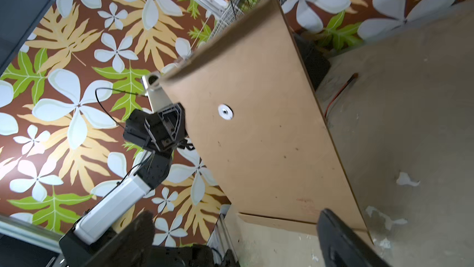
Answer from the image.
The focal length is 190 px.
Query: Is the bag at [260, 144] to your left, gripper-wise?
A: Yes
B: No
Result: B
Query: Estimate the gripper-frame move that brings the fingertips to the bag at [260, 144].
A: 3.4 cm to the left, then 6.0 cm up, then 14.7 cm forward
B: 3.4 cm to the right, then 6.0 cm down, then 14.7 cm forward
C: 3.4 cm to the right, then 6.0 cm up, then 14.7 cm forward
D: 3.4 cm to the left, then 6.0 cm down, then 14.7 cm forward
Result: B
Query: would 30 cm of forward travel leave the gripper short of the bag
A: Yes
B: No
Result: B
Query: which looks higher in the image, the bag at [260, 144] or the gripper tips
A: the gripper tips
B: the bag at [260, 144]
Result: B
